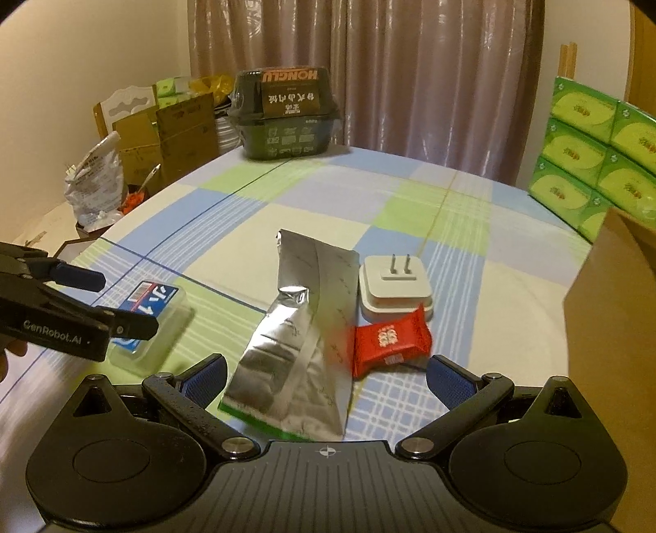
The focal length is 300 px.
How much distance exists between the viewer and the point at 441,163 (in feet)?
4.220

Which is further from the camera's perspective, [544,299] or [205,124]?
[205,124]

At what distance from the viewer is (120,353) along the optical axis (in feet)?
0.640

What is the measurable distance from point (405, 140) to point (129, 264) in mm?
1336

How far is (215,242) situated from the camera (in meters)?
0.344

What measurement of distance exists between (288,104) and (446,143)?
1.024 metres

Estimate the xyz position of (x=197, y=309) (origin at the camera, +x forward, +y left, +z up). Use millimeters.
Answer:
(268, 120, -23)

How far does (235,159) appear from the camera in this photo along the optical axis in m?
0.541

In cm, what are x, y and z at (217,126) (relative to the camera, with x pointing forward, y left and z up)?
(121.8, 50.0, 72.5)

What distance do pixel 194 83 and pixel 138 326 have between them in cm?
141.5

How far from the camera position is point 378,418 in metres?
0.195

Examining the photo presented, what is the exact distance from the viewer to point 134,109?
1.044 meters

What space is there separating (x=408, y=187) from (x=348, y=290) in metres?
0.291

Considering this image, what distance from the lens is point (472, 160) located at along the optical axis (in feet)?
3.954

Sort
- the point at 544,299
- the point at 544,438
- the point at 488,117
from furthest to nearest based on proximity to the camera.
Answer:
1. the point at 488,117
2. the point at 544,299
3. the point at 544,438

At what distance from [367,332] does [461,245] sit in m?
0.191

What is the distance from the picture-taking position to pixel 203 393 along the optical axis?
0.320ft

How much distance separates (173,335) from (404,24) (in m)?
1.413

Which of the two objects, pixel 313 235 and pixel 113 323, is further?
pixel 313 235

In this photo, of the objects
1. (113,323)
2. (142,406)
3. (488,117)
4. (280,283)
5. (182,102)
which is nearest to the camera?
(142,406)

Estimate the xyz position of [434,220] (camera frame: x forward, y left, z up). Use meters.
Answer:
(0.383, -0.143, 0.084)

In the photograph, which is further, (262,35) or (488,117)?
(262,35)

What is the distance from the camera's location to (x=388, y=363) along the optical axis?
0.216 meters
